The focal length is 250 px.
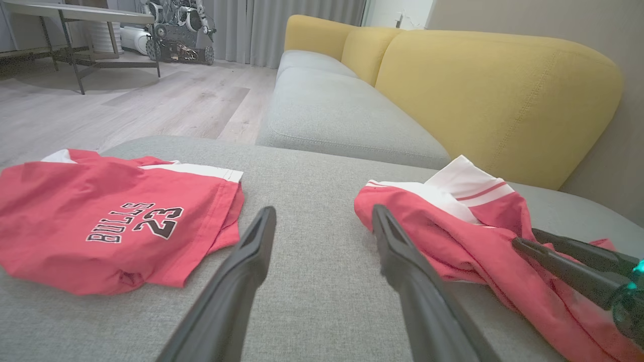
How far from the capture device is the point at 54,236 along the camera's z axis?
17.5cm

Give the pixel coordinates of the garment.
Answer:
(453, 236)

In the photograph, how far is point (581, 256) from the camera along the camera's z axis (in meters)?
0.217

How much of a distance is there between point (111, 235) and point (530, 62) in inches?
33.26

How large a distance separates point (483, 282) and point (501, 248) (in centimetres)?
3.6

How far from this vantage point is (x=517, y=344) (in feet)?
0.668

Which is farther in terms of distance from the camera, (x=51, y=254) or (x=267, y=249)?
(x=51, y=254)

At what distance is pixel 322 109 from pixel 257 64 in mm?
3156

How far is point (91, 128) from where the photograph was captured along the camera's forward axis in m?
1.124

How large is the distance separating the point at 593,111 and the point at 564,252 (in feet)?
2.025

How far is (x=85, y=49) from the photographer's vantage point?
2.302 metres

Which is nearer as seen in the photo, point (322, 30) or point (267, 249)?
point (267, 249)

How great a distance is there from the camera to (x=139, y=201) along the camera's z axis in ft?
0.744

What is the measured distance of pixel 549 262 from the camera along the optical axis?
0.655 ft

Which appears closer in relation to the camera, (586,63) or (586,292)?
(586,292)

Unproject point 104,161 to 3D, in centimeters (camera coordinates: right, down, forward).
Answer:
(-21.6, -3.0, 23.7)

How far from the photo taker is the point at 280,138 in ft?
2.018

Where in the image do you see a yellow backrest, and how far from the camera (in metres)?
[492, 100], 0.648 metres

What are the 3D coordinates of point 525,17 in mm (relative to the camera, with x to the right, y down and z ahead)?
(794, -684, 912)
